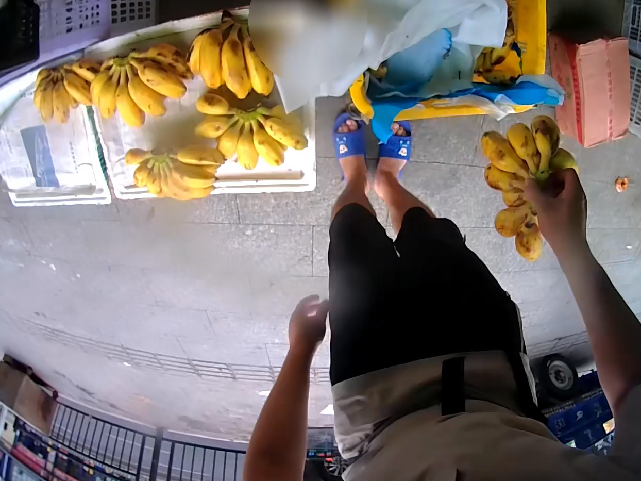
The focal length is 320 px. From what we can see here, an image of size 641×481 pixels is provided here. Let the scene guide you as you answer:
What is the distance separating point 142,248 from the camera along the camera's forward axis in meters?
1.34

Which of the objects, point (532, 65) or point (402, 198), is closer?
point (532, 65)

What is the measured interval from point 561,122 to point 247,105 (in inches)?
42.27

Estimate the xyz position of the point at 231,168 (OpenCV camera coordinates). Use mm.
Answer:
(-215, -169, 730)

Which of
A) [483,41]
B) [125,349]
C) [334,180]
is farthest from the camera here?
[125,349]

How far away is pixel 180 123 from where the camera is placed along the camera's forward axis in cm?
68.5

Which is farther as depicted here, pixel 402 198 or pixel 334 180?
pixel 334 180

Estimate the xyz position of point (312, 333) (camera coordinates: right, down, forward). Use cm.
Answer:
(-1.7, 18.4, 61.1)

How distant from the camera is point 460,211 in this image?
1.19 m

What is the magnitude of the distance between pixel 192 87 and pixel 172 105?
7.0 cm

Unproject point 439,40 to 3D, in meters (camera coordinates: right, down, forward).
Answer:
(0.251, -0.433, 0.554)

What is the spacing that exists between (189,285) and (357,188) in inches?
39.42

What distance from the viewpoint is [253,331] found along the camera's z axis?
168.0cm

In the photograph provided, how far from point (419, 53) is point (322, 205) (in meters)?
0.69

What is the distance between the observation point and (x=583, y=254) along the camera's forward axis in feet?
1.02

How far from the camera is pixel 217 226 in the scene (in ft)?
4.08

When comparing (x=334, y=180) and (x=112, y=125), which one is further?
(x=334, y=180)

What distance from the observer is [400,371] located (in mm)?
452

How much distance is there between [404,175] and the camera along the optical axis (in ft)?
3.65

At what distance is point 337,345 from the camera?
20.84 inches

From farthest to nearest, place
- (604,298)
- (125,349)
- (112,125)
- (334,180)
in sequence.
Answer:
1. (125,349)
2. (334,180)
3. (112,125)
4. (604,298)

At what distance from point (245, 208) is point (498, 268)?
1.21m

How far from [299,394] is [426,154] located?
0.88m
